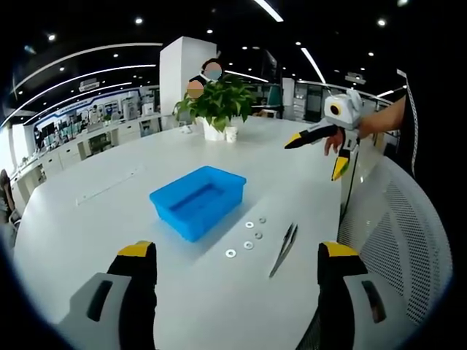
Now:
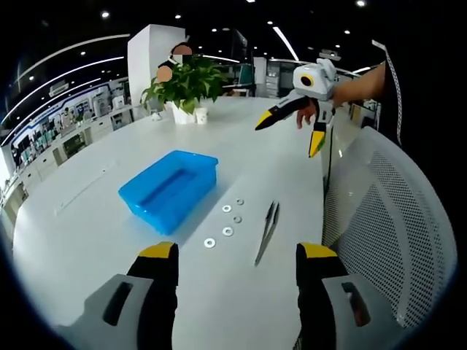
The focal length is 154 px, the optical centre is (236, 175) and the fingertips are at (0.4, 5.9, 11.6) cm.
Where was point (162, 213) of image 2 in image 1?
[191, 221]
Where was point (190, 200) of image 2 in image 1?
[217, 214]
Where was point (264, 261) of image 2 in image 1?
[279, 275]
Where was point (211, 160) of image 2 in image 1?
[240, 179]
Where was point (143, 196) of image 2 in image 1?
[172, 203]
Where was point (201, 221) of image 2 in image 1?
[224, 233]
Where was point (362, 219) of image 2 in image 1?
[372, 244]
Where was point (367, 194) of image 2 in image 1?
[379, 221]
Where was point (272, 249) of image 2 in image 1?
[287, 264]
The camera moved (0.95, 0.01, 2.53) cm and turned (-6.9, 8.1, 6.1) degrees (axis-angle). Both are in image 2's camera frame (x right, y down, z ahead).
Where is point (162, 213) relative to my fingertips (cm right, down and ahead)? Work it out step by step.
Match in image 1: (191, 221)
Lens distortion: too large to triangulate
Depth ≈ 18.2 cm
Right of the camera ≈ -9.7 cm
Down from the camera ≈ 4.9 cm
From the fingertips = (right, down, depth) - fingertips = (-9.7, 4.9, 18.2) - (0.4, 5.9, 11.6) = (-10.1, -1.0, 6.6) cm
Between the fingers? no
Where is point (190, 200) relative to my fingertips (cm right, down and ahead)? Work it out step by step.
Match in image 1: (217, 214)
Lens distortion: small
Corrected for the turn = (217, 214) rotated by (6.9, -8.1, -6.1) degrees = (198, 198)
Parallax in x = 198 - 190 = 8 px, too small to triangulate
Depth ≈ 24.2 cm
Right of the camera ≈ -7.5 cm
Down from the camera ≈ 4.1 cm
From the fingertips = (right, down, depth) - fingertips = (-7.5, 4.1, 24.2) - (0.4, 5.9, 11.6) = (-7.9, -1.8, 12.6) cm
Between the fingers? no
